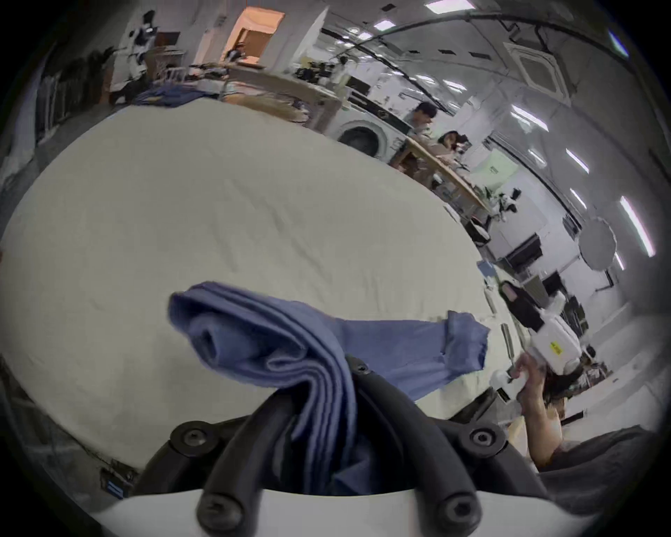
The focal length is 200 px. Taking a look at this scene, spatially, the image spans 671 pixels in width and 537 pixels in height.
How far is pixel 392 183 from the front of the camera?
0.851 m

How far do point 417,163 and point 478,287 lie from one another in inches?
79.70

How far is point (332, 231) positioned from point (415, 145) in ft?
4.915

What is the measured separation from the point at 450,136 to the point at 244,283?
2.925 m

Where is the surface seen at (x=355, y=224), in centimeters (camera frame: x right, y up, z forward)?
(4.8, 10.8, 47.1)

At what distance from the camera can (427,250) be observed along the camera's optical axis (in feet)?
1.988

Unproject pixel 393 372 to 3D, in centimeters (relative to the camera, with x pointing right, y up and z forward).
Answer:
(9.0, -16.1, 27.5)

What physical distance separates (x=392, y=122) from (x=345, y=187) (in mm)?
1116

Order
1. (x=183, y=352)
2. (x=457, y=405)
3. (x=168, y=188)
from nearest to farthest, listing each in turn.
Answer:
(x=183, y=352)
(x=168, y=188)
(x=457, y=405)

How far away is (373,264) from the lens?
41.5 cm

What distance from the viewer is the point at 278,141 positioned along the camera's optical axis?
560mm

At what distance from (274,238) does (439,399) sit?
17.24 inches

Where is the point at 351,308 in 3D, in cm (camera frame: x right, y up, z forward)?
(2.5, -6.4, 32.2)

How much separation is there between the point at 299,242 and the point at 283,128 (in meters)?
0.635

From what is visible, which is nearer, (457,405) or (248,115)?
(457,405)

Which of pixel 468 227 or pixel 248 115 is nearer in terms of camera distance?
pixel 248 115

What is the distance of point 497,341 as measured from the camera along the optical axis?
1.830 ft

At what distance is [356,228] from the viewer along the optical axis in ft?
1.511

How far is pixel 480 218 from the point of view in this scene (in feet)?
11.842

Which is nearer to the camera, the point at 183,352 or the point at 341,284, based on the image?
the point at 183,352

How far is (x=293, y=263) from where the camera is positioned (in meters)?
0.313

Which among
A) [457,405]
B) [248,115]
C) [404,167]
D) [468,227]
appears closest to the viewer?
[457,405]

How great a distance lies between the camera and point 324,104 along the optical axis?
117.7 cm
